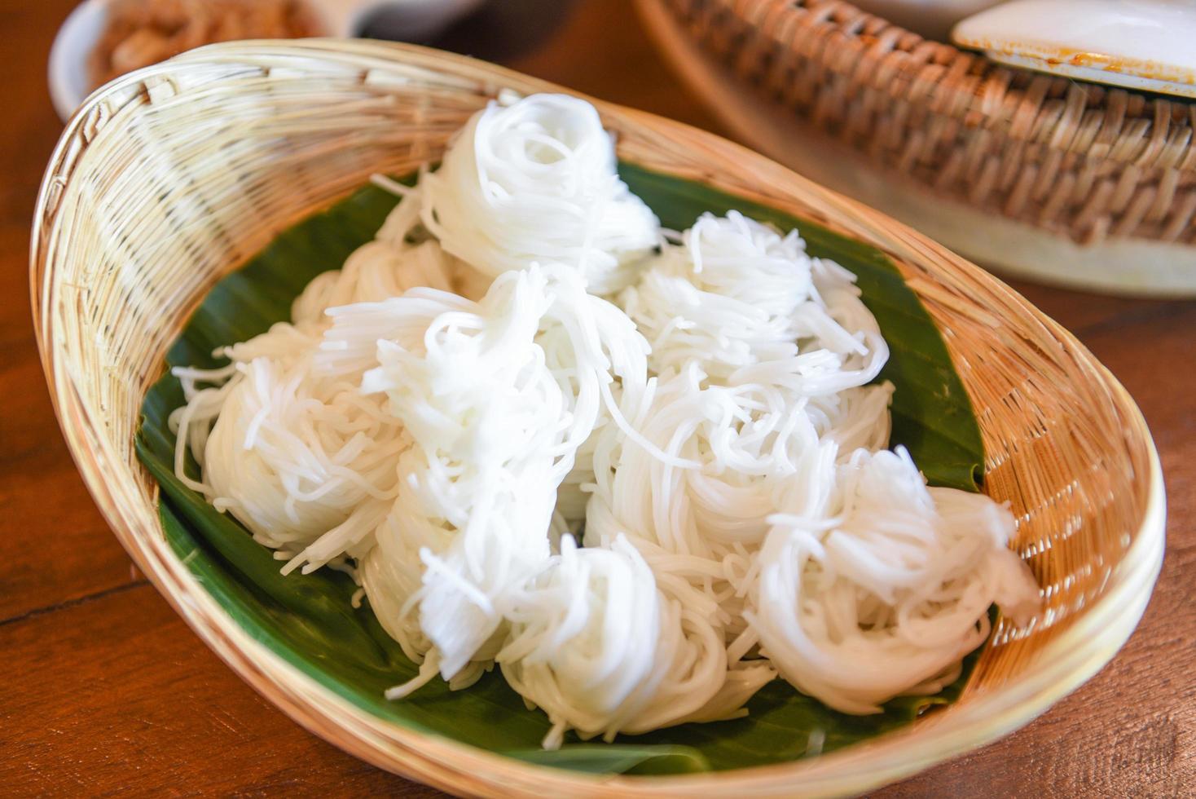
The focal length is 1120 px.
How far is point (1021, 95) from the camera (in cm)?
27.1
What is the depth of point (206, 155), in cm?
28.0
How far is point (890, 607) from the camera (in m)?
0.230
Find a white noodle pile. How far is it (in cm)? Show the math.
Position in the image: (602, 442)
Endpoints: (177, 370), (1026, 609)
Size in the image = √((1026 - 177)² + (609 - 370)²) = 882 px
True size ≈ 19.3 cm
Depth = focal length × true size / size in the image = 1120 × 19.3 / 882 = 24.5 cm
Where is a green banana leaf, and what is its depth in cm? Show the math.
Position in the image: (490, 702)
Endpoints: (160, 511), (973, 487)
Size in the image = √((973 - 160)² + (511 - 487)²) = 813 px
True size ≈ 17.7 cm
Depth = focal length × true size / size in the image = 1120 × 17.7 / 813 = 24.4 cm
